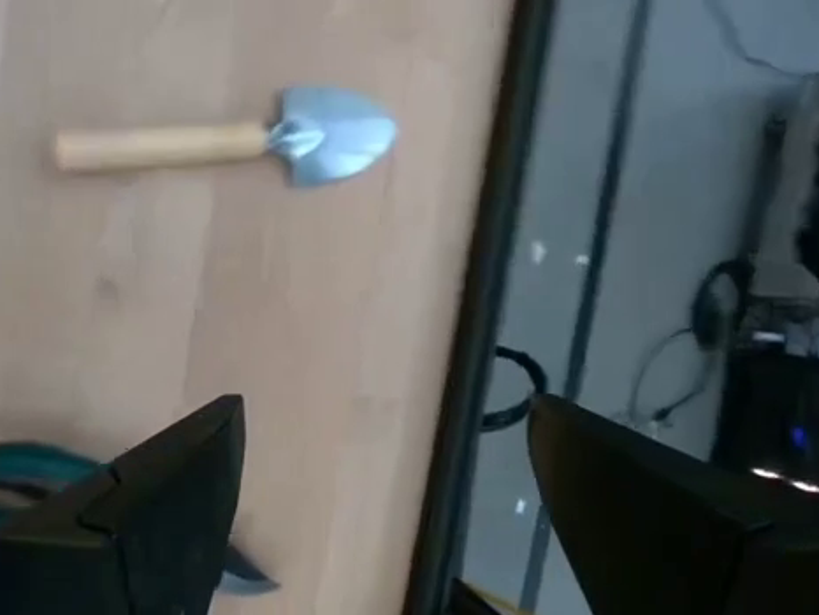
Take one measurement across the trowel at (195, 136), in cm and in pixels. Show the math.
Physical span ≈ 17.0 cm
Opposite edges: (57, 136), (394, 136)
Span in pixels = 394 - 57 = 337 px
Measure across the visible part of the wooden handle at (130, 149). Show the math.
Physical span ≈ 9.6 cm
Opposite edges: (55, 153), (265, 143)
Span in pixels = √((265 - 55)² + (153 - 143)²) = 210 px
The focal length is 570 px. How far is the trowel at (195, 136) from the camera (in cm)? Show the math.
Depth = focal length · physical span / span in pixels = 570 · 17.0 / 337 = 28.8 cm
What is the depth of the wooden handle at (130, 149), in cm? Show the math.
Depth = focal length · physical span / span in pixels = 570 · 9.6 / 210 = 26.1 cm
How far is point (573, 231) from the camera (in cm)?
160.8
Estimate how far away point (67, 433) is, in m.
0.260
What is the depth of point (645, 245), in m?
1.750
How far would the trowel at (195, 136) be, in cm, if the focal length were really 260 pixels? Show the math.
Depth = focal length · physical span / span in pixels = 260 · 17.0 / 337 = 13.1 cm
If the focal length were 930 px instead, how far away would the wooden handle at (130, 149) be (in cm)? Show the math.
Depth = focal length · physical span / span in pixels = 930 · 9.6 / 210 = 42.5 cm
